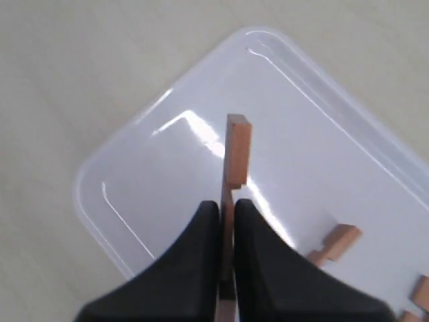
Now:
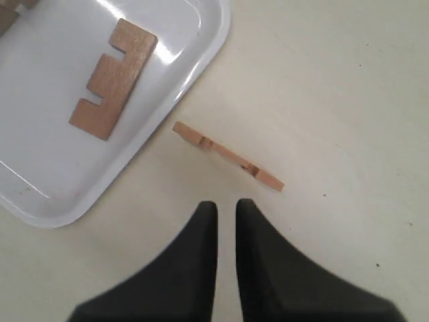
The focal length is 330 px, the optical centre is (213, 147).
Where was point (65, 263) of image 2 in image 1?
out of view
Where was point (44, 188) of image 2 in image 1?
out of view
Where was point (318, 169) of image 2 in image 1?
out of view
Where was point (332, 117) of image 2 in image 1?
out of view
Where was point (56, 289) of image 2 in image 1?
out of view
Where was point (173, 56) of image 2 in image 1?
out of view
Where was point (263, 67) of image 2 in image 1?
out of view
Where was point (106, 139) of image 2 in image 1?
out of view
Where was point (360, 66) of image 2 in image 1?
out of view
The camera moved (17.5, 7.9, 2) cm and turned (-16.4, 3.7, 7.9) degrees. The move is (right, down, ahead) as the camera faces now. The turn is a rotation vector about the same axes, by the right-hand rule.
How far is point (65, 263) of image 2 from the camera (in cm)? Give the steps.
In image 1: out of view, so can't triangulate
Depth ≈ 22.0 cm
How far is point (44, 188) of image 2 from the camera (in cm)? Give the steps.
In image 1: out of view, so can't triangulate
Depth ≈ 21.6 cm
